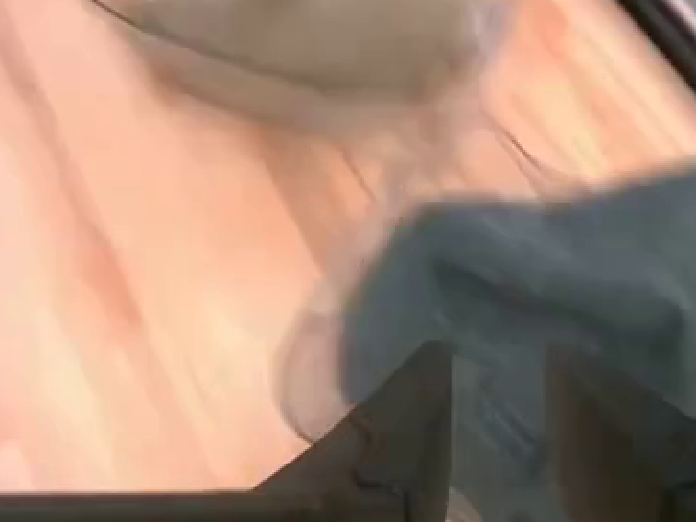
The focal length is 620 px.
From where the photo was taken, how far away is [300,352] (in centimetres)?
38.7

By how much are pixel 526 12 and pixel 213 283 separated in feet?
0.93

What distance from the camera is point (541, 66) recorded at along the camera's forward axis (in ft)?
1.36

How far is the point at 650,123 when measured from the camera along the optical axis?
1.286ft

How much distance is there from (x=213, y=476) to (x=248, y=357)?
0.229ft

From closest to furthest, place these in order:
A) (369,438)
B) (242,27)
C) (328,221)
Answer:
(369,438), (242,27), (328,221)

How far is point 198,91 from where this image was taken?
1.473ft

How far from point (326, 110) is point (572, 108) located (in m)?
0.17

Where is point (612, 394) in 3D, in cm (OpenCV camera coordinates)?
(3.5, 1.8, 7.8)

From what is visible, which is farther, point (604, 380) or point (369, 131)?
point (369, 131)

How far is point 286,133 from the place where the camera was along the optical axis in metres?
0.43

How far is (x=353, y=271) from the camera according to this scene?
396 mm

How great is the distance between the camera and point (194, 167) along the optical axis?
43.3 centimetres

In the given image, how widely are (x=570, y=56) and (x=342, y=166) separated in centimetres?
17.6

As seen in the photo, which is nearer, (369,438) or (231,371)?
(369,438)

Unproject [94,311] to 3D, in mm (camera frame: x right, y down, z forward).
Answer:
(-154, 32, 415)

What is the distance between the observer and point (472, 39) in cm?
42.8
